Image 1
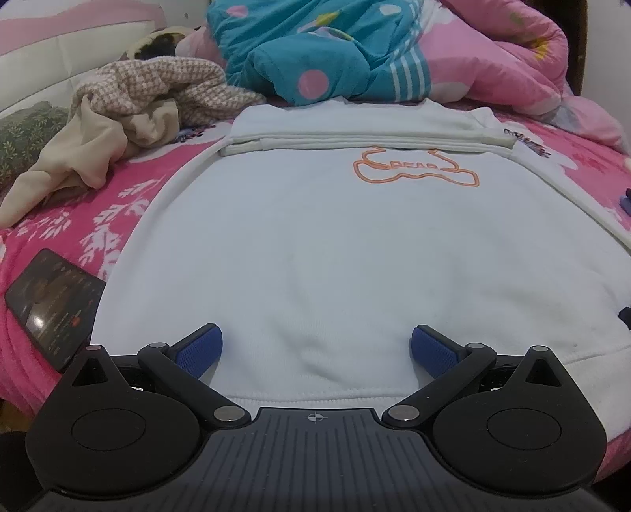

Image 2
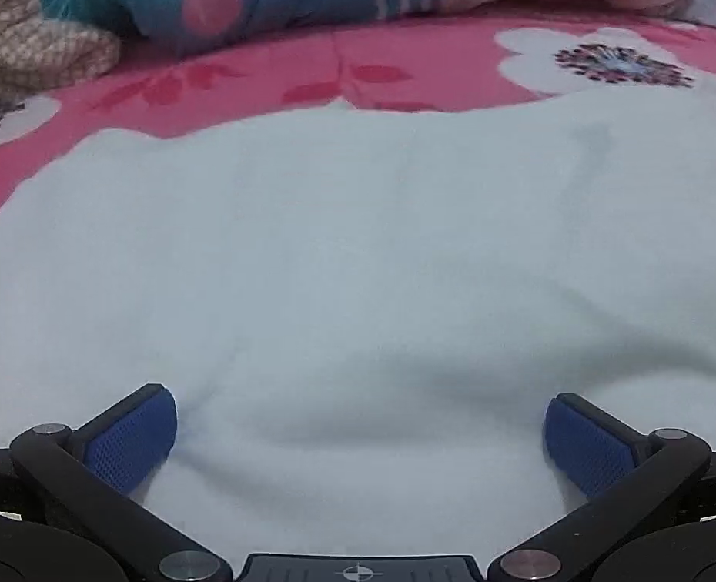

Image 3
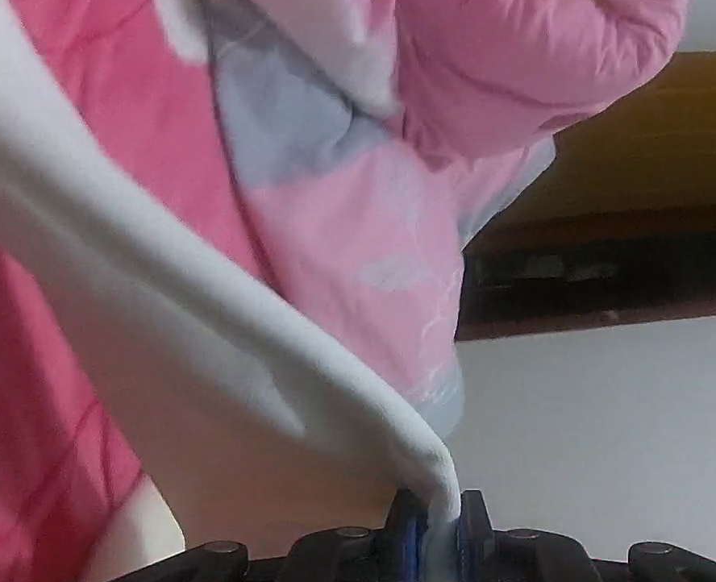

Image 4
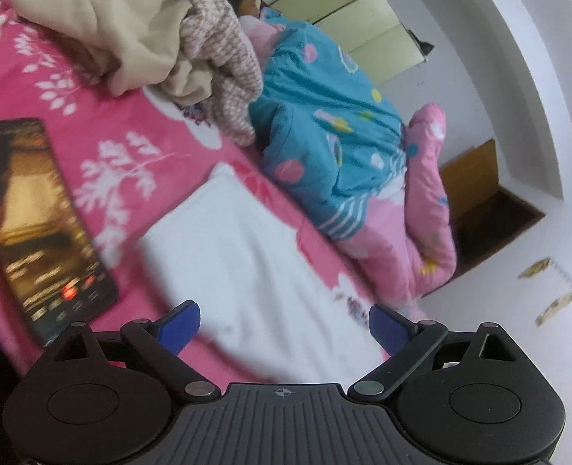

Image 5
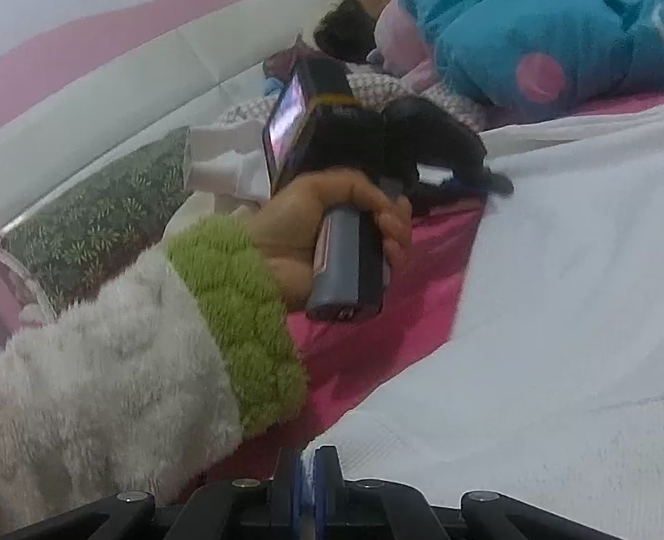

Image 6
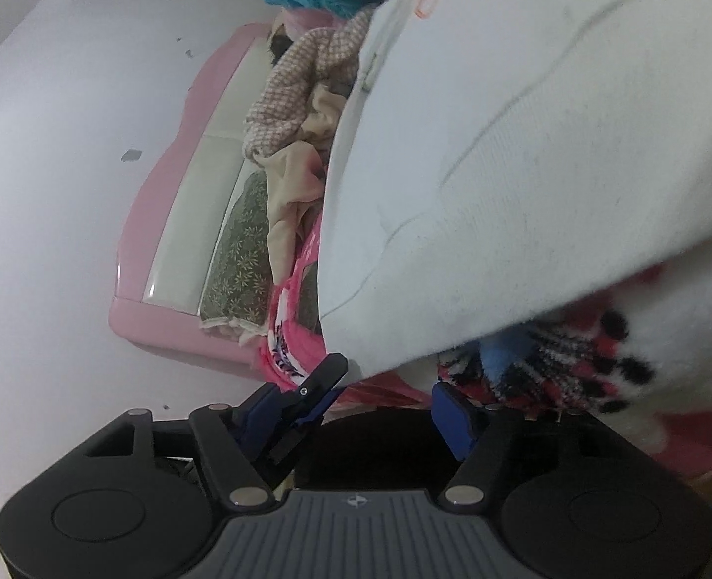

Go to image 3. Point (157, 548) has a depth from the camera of 8.2 inches.
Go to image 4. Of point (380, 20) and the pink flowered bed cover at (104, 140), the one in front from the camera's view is the pink flowered bed cover at (104, 140).
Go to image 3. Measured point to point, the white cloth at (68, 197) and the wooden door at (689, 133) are 88.9 inches apart.
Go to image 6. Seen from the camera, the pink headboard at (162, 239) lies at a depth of 42.4 inches.
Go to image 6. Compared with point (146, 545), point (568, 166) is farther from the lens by 1.4 inches.
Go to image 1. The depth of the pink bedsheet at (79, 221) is 9.5 inches.
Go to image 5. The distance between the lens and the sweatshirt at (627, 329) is 9.0 inches.
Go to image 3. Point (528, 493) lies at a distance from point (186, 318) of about 52.7 inches.
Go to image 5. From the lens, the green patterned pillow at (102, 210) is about 31.8 inches away.
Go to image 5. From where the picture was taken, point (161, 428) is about 9.6 inches away.
